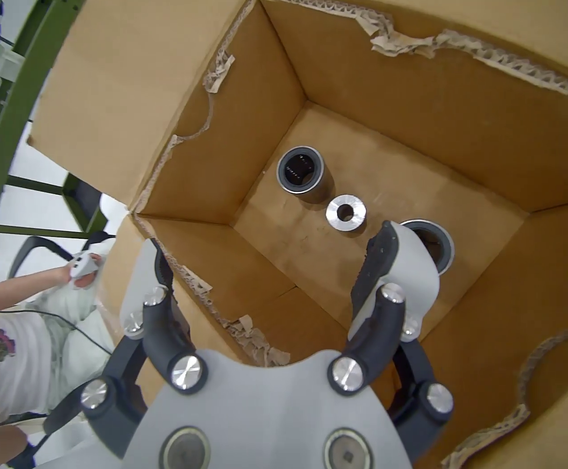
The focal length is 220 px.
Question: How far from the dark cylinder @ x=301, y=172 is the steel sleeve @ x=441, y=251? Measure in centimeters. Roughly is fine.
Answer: 17 centimeters

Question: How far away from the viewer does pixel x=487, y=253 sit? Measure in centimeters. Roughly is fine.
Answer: 21 centimeters

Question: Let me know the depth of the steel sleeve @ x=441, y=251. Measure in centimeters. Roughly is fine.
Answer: 17 centimeters

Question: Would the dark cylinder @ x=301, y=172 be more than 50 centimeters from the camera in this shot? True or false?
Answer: False

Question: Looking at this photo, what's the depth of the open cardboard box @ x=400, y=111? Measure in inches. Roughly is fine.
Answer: 7 inches

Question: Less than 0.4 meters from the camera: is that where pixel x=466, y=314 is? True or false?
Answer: True

